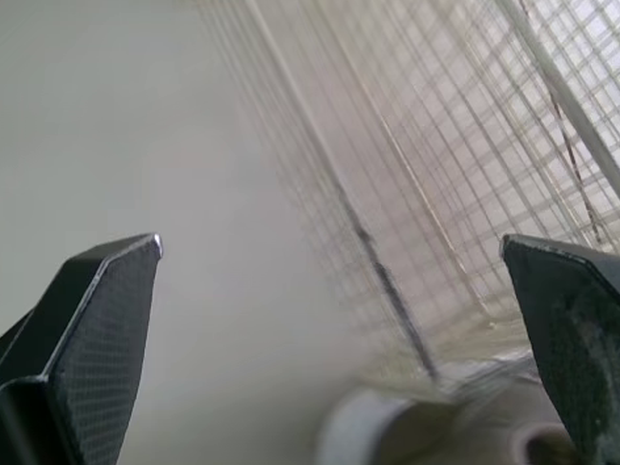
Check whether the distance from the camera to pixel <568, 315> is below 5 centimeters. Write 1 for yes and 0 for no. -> 0
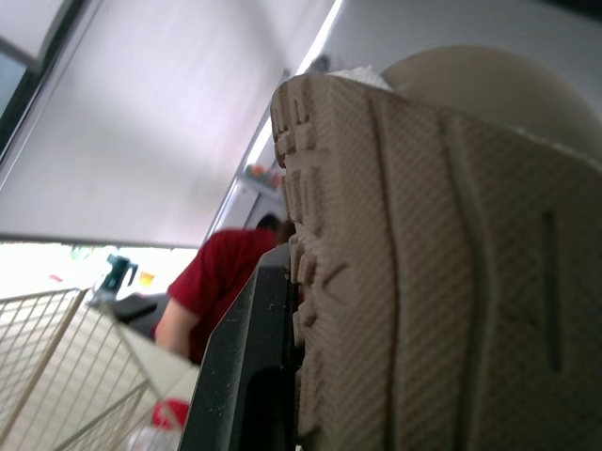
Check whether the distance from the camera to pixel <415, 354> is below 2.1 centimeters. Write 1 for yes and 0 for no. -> 0
